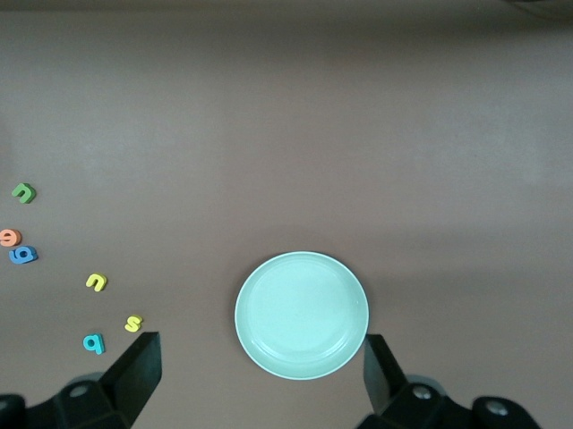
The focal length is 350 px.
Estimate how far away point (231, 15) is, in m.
0.496
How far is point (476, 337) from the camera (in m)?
0.547
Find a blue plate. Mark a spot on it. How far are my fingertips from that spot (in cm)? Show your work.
Where the fingertips would meet: at (265, 341), depth: about 16.4 cm
Blue plate: at (301, 310), depth: about 53.4 cm
Forward = object depth - fingertip depth = 53.4 - 16.4 = 37.0 cm
Right of the fingertips: about 3.0 cm
Down from the fingertips: about 8.6 cm
Total distance = sqrt(forward^2 + right^2 + down^2) = sqrt(37.0^2 + 3.0^2 + 8.6^2) = 38.1 cm
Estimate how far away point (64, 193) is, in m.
0.513
